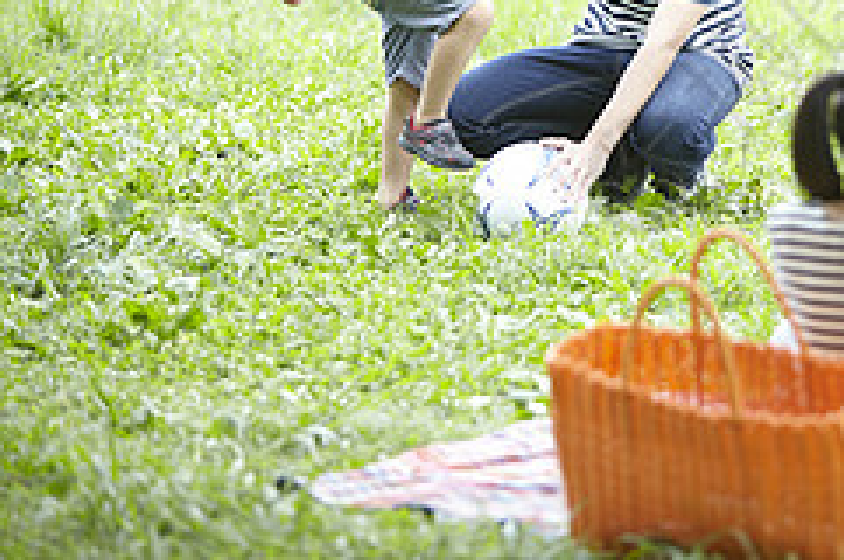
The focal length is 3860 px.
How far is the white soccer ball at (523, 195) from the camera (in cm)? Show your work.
Edge pixels: (476, 206), (586, 206)
Actual span ≈ 32.3 cm
Span in the image = 586 − 476 = 110 px
Distance = focal length × actual span ÷ span in the image = 3860 × 32.3 ÷ 110 = 1133.4 cm
